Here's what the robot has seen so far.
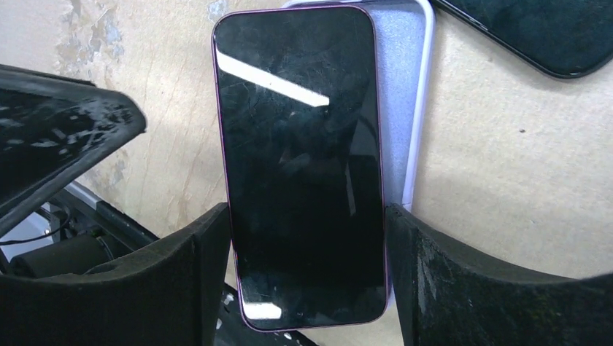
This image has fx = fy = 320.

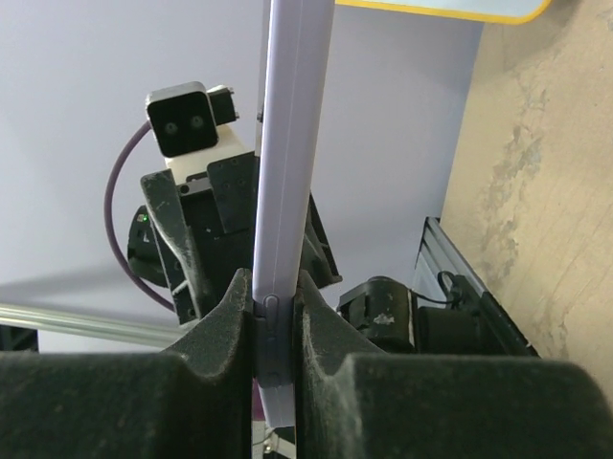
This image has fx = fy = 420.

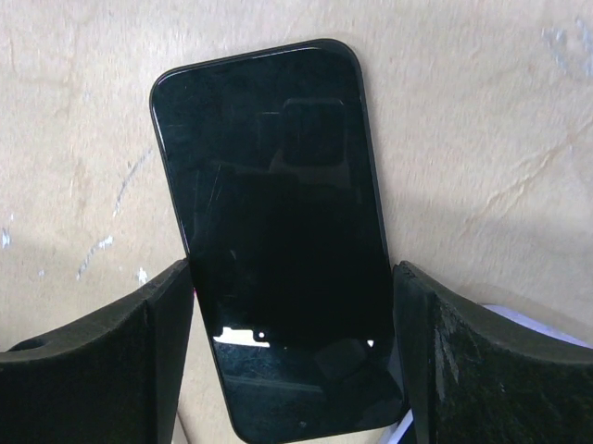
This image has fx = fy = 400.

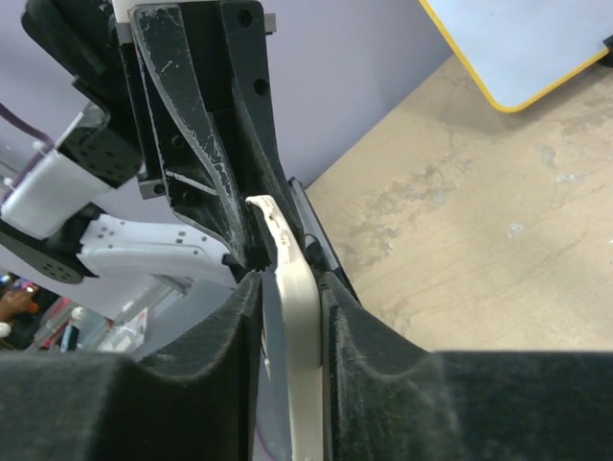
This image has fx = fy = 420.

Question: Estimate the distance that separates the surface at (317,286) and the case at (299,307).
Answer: 0.010 meters

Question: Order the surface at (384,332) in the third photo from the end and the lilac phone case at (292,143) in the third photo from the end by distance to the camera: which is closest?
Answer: The lilac phone case at (292,143) in the third photo from the end

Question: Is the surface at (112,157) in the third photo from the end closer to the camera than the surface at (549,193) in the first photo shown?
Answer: No

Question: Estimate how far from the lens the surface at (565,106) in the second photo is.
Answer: 0.359 meters

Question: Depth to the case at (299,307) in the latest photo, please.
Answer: 0.121 meters

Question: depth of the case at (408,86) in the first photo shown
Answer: 0.142 meters

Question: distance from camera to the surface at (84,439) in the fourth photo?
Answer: 0.031 meters

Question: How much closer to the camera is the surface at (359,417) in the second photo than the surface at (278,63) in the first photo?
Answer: 0.102 meters

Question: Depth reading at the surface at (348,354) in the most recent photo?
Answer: 0.079 meters

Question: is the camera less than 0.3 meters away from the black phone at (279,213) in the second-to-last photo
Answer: Yes

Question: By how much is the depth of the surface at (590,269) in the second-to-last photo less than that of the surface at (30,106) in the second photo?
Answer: 0.536 meters

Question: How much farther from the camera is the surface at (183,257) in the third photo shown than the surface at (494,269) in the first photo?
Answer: 0.084 meters

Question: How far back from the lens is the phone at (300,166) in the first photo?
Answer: 0.142 meters

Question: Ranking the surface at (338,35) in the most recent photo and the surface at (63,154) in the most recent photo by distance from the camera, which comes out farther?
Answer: The surface at (338,35) in the most recent photo

